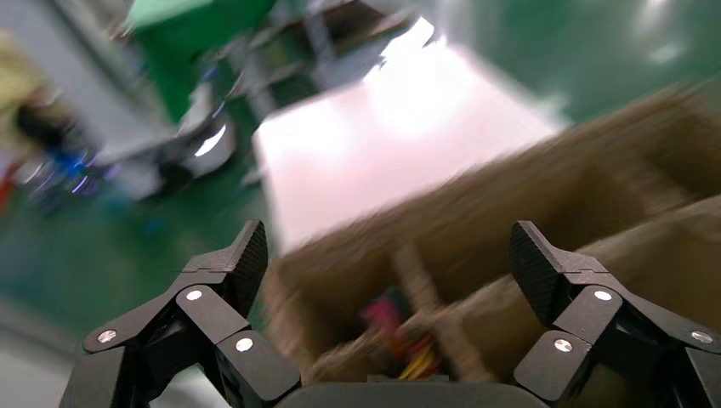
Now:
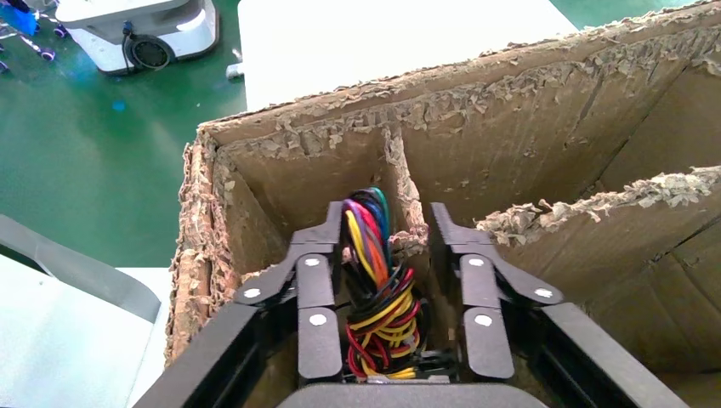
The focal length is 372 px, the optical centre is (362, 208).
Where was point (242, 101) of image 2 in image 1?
[261, 204]
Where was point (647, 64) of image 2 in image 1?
[569, 164]
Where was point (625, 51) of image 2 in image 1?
[549, 161]
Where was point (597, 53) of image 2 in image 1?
[529, 165]
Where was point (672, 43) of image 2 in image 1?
[580, 150]
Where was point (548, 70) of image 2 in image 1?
[498, 182]
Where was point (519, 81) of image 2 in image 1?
[480, 193]
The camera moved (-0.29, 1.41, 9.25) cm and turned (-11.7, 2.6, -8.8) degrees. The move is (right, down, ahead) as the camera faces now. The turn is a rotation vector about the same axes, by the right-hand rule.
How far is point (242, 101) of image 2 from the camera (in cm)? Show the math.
In image 1: (261, 204)
Lens distortion: small
Without the rotation = (261, 204) rotated by (11.7, -2.6, 8.8) degrees = (247, 109)
Disparity in y = 109 - 101 = 8 px, too small to triangulate
Depth by eye ≈ 166.4 cm
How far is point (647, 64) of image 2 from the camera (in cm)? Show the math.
In image 1: (569, 164)
Lens distortion: small
Without the rotation = (569, 164) rotated by (11.7, -2.6, 8.8) degrees = (565, 118)
Disparity in x = 565 - 647 = -82 px
Pixels from centre = 565 - 362 = 203 px
Depth = (focal length × move right - pixels from centre × move ahead) / disparity = (372 × (-0.29) - 203 × 9.25) / (-82) = (-107.88 - 1877.75) / (-82) = -1985.63 / (-82) = 24.2 cm
